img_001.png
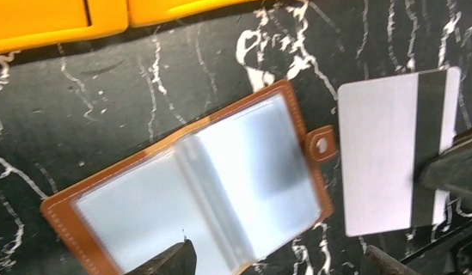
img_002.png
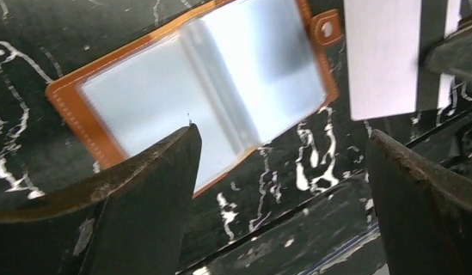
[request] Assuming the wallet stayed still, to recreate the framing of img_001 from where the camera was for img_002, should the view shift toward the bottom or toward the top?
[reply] Toward the top.
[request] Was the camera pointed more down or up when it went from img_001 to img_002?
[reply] Down.
